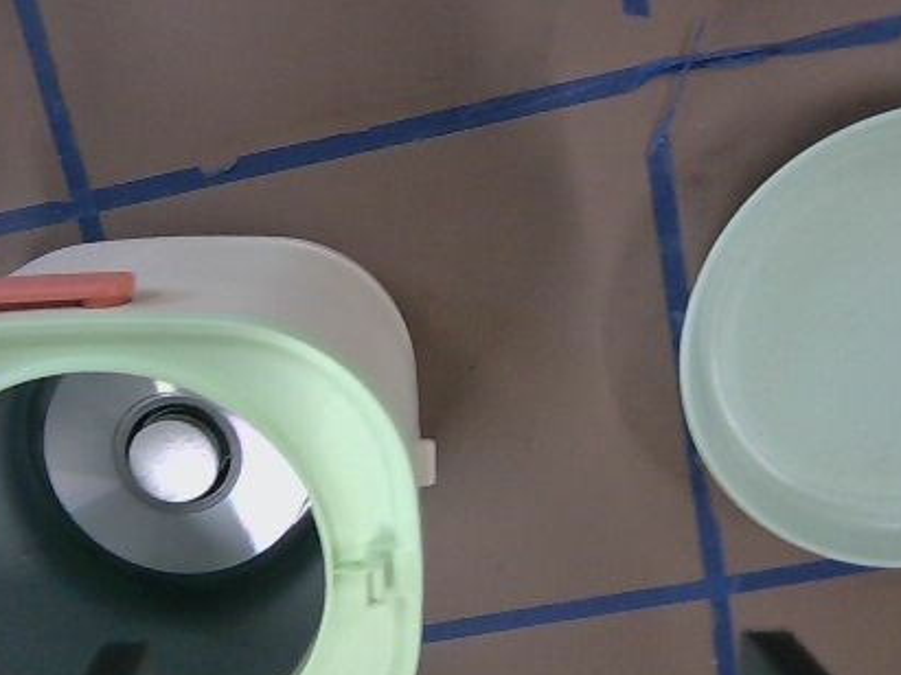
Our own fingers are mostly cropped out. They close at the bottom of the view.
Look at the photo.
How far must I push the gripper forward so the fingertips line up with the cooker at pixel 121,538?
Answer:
256 millimeters more.
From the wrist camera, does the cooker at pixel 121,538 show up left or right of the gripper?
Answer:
left
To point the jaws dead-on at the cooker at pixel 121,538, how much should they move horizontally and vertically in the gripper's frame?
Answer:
Move the gripper 114 millimeters left and 66 millimeters down.
